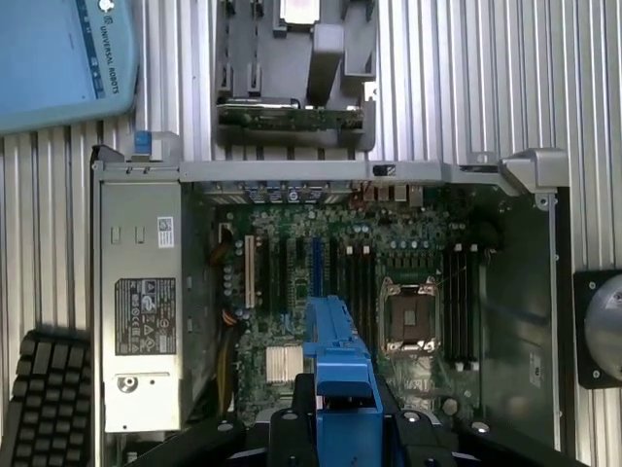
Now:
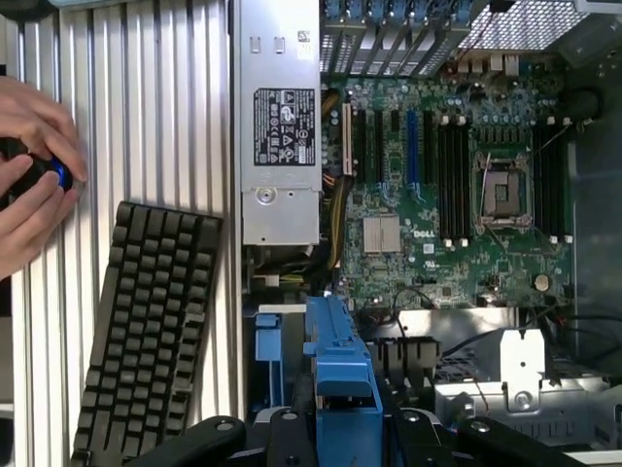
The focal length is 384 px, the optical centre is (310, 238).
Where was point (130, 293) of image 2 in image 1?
[34, 427]
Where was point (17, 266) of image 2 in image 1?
out of view
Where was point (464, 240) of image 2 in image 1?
hidden
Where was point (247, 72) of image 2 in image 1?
[107, 263]
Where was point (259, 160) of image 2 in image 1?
[121, 350]
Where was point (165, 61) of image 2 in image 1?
[75, 188]
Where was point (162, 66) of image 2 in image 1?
[72, 193]
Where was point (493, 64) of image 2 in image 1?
[396, 195]
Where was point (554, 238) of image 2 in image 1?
[460, 366]
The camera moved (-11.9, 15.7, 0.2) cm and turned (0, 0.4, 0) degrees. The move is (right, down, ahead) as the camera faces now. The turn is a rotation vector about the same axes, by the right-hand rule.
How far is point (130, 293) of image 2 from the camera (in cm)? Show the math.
Same point in image 1: (34, 427)
Lens distortion: small
With the camera's turn undone = (34, 427) rotated by (0, -0.4, 0) degrees = (30, 428)
Shift in y = 428 - 293 = 135 px
Pixels from centre = 428 - 238 = 190 px
Depth = (focal length * move down - pixels from centre * move ahead) / shift = (384 * 15.7 - 190 * 0.2) / 135 = (6028.8 - 38) / 135 = 5990.8 / 135 = 44.4 cm
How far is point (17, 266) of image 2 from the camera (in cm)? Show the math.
Same point in image 1: out of view, so can't triangulate
Estimated depth: about 44.1 cm
